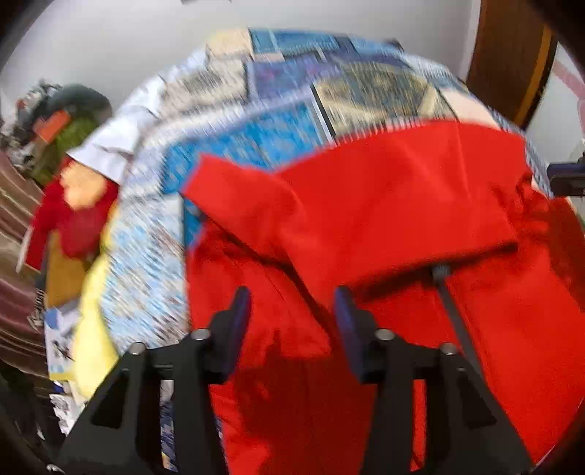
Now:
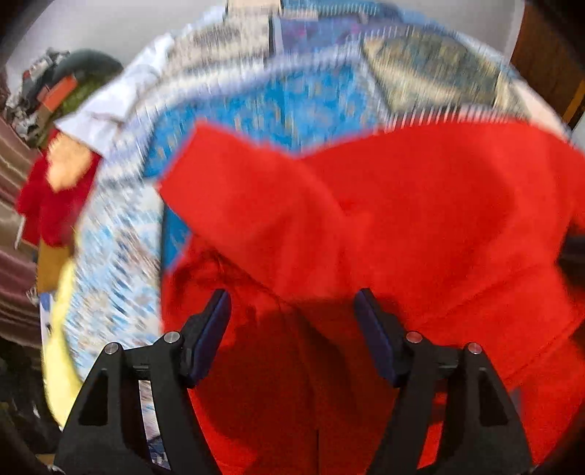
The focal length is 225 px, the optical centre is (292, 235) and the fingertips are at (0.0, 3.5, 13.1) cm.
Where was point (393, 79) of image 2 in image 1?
[336, 110]
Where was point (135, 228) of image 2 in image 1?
[163, 225]
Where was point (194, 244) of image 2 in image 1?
[207, 232]
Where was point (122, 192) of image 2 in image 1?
[148, 204]
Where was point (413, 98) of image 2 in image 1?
[351, 122]
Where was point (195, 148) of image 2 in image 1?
[205, 169]
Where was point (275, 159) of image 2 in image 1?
[258, 175]
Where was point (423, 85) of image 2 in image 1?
[359, 111]
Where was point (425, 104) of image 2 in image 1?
[361, 125]
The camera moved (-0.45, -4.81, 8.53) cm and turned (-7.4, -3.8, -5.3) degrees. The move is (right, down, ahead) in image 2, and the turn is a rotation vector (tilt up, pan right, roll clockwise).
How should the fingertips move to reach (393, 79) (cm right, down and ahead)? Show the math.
Match in image 1: (336, 110)
Lens distortion: too large to triangulate
Depth: about 18.3 cm
Right of the camera: about 11.1 cm
Down from the camera: about -17.2 cm
Offset = (right, down, depth) - fingertips = (11.1, -17.2, 18.3) - (0.0, 3.5, 13.1) = (11.1, -20.7, 5.2) cm
Is that point where the fingertips would close? no
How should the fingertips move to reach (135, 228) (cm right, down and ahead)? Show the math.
Match in image 1: (163, 225)
Lens distortion: too large to triangulate
Depth: about 14.7 cm
Right of the camera: about -12.5 cm
Down from the camera: about -0.6 cm
Offset = (right, down, depth) - fingertips = (-12.5, -0.6, 14.7) - (0.0, 3.5, 13.1) = (-12.5, -4.1, 1.6) cm
Is that point where the fingertips would close? no
